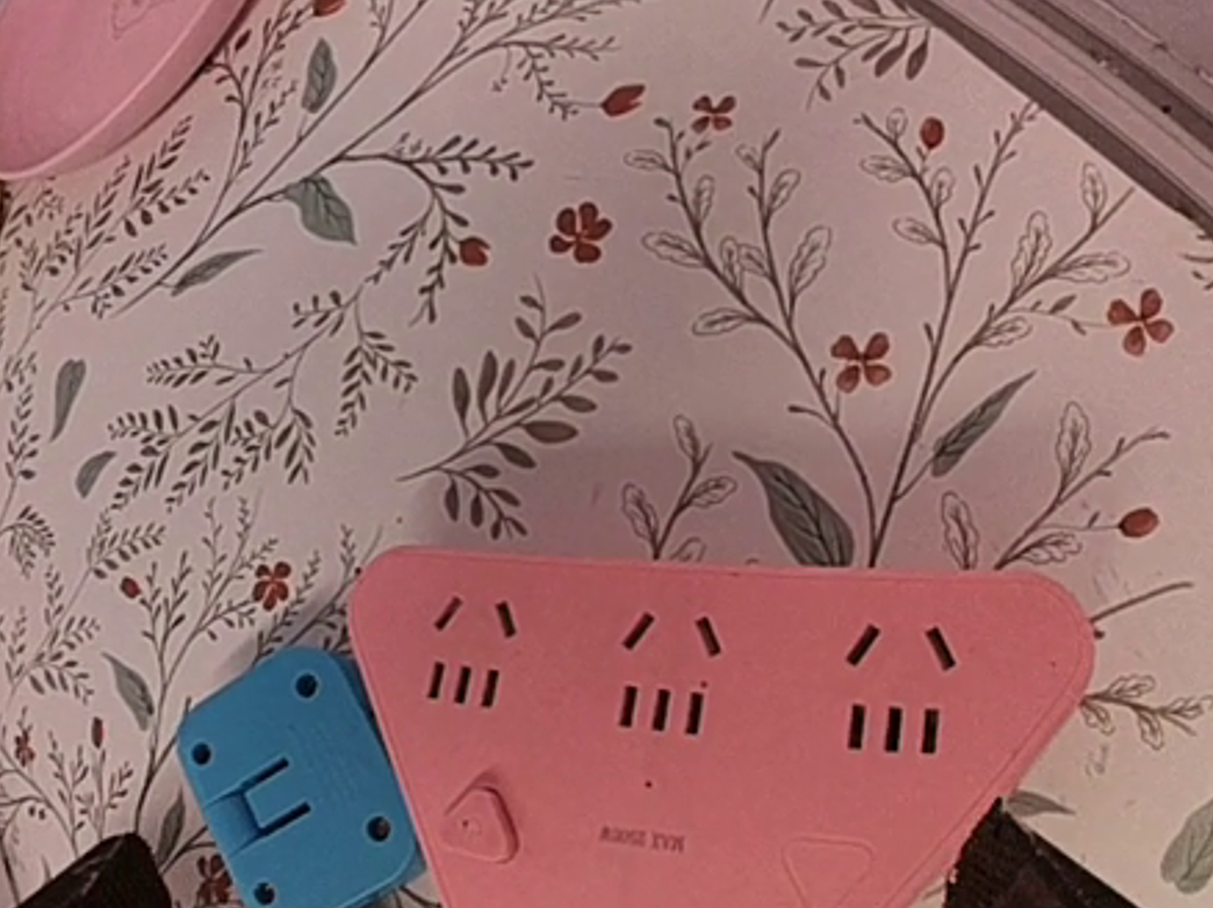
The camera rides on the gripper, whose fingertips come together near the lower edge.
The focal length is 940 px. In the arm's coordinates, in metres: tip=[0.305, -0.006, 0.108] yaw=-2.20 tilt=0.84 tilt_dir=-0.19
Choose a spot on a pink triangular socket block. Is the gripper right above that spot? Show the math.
Pink triangular socket block: at (726, 793)
Spot straight below the gripper: (724, 815)
Gap right in the picture ~ 0.000 m
Gap up in the picture ~ 0.004 m
Picture right, in the arm's axes = (cos(yaw), sin(yaw)) = (cos(-2.20), sin(-2.20)) = (-0.589, -0.808)
Picture up, in the arm's axes = (-sin(yaw), cos(yaw)) = (0.808, -0.589)
Move = gap right * picture right + gap up * picture up = 0.000 * (-0.589, -0.808) + 0.004 * (0.808, -0.589) = (0.003, -0.002) m
Target = tip + move = (0.305, -0.006) + (0.003, -0.002) = (0.308, -0.008) m
Length of the move = sqrt(0.003**2 + (-0.002)**2) = 0.004 m
Lined up (within 0.02 m)? 0.004 < 0.02, so yes
